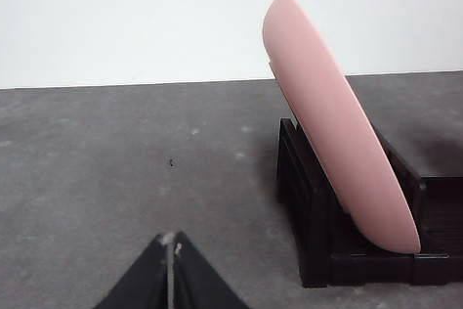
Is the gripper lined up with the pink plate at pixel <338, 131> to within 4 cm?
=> no
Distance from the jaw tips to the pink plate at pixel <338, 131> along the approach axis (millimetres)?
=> 112 mm
